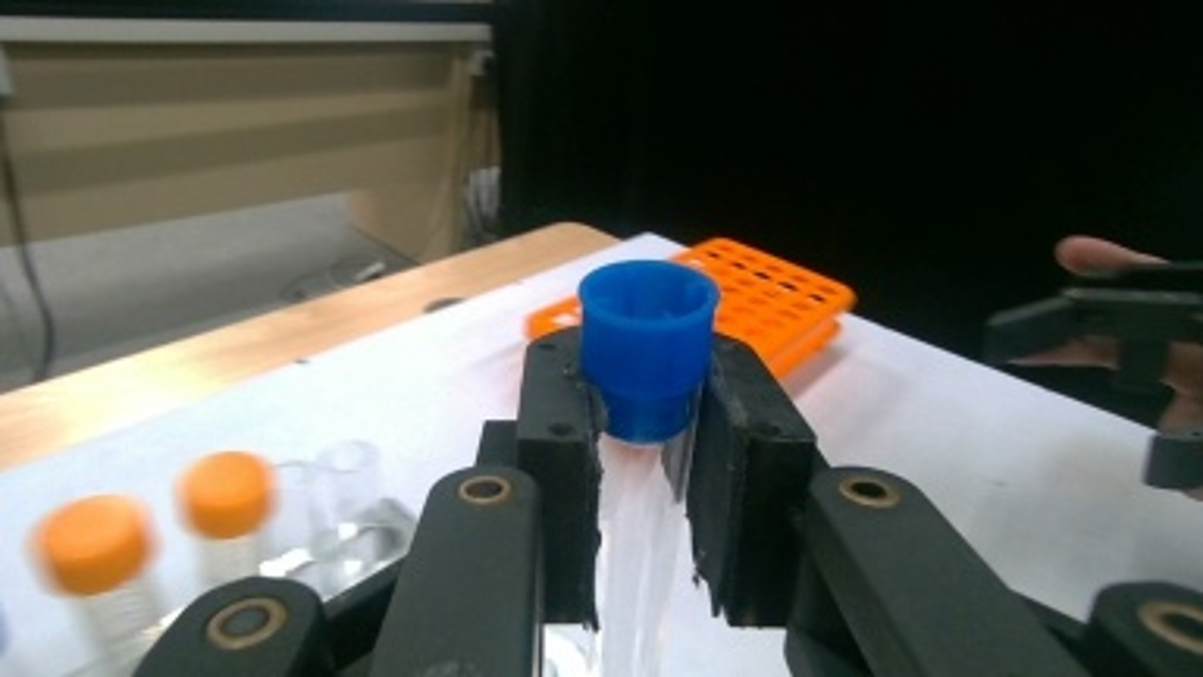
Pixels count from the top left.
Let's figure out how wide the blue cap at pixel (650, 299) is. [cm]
1.7 cm.

